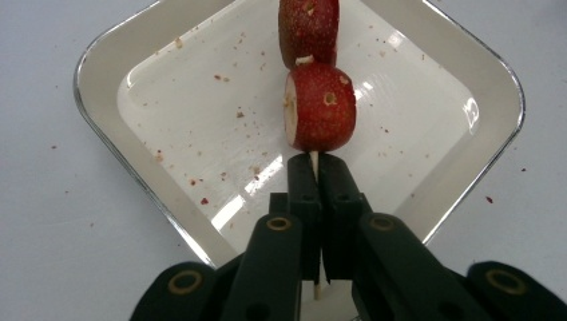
Tell me how far it is between the white square dish at pixel column 161, row 186 and point column 139, row 134. Reply in plain English.
=> Looks like 30 millimetres.
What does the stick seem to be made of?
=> It seems to be made of wood.
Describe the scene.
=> A black gripper holds a thin stick with red, rounded pieces on it above a white tray with a shiny rim. Small reddish and brown crumbs are scattered in the tray, and a few lie on the pale surface around it.
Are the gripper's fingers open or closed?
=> Closed on a thin stick
What distance is the white square dish at pixel column 161, row 186 from the camera at? Reply in plain English.
=> Its depth is about 111 millimetres.
Distance of the thin wooden skewer at pixel column 314, row 159 from the lens? Reply in plain English.
=> Maybe 97 millimetres.
